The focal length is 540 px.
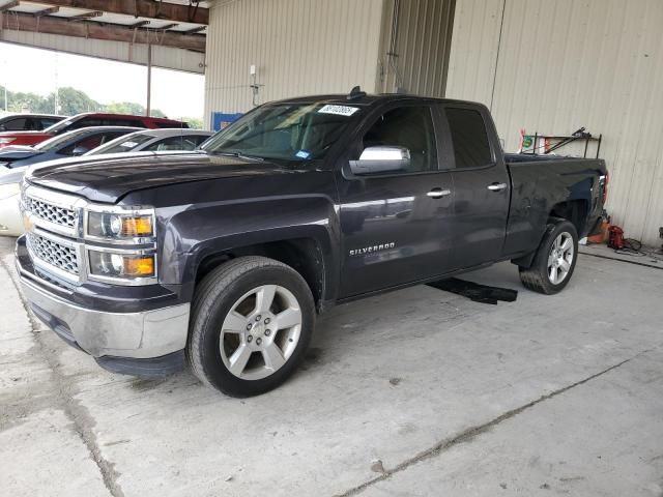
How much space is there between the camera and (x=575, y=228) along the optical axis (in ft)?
18.6

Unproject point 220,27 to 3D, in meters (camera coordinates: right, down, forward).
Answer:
(-3.91, -7.76, 19.03)

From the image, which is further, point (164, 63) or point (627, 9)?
point (164, 63)

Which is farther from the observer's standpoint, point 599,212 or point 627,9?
point 627,9

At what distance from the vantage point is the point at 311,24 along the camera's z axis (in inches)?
579

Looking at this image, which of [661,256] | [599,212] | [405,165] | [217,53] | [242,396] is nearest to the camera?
[242,396]

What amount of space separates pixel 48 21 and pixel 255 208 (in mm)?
23715

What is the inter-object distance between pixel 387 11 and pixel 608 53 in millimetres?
5644

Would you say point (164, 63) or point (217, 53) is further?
point (164, 63)

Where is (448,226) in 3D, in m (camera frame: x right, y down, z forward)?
(0.87, -0.17, 4.07)

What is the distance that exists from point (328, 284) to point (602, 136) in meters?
7.26

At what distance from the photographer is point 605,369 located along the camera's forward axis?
378 centimetres

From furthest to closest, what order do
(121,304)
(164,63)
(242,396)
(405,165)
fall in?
(164,63) > (405,165) > (242,396) > (121,304)

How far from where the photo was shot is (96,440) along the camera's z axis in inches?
106

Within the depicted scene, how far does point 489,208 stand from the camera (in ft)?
14.5

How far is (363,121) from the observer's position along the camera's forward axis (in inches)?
141

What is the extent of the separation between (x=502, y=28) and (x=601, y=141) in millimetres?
2905

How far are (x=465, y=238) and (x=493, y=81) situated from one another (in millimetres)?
6995

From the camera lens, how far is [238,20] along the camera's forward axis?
58.9 feet

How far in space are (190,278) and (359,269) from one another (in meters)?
1.22

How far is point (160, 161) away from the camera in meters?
3.25

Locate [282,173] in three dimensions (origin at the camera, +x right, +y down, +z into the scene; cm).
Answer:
(-29, -44, 320)

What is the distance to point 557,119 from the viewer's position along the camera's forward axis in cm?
931
